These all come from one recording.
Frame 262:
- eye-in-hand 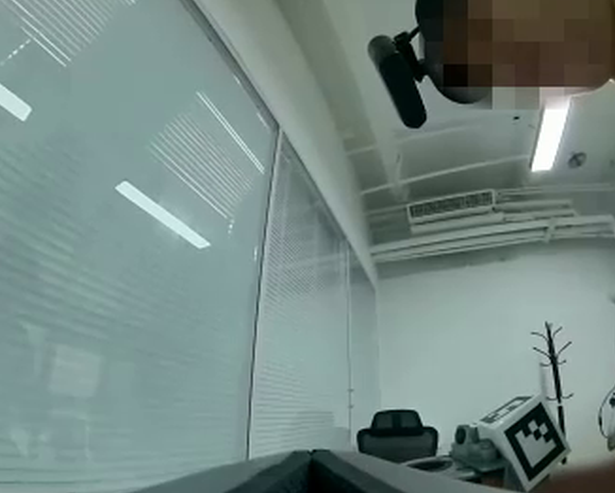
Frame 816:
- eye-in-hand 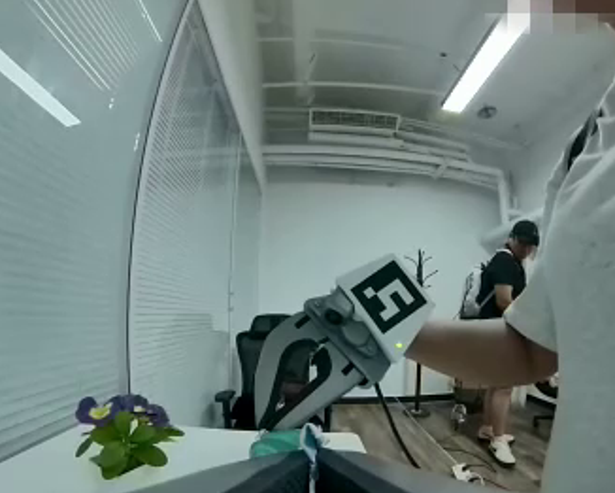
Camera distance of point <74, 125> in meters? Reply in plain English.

It's about 0.52 m away.

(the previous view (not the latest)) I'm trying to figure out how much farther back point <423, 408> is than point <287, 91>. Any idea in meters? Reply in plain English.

My estimate is 0.63 m.

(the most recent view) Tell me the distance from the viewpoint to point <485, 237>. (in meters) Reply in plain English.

I'd estimate 3.08 m.

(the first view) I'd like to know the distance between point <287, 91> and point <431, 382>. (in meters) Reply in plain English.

I'd say 2.64 m.

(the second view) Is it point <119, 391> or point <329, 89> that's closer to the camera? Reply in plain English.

Point <119, 391>, it seems.

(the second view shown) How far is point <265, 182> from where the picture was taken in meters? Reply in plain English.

The camera is 3.08 m from point <265, 182>.

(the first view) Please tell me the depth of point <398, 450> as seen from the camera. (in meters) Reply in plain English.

Around 1.38 m.

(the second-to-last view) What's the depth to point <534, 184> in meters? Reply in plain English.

Point <534, 184> sits about 2.58 m away.

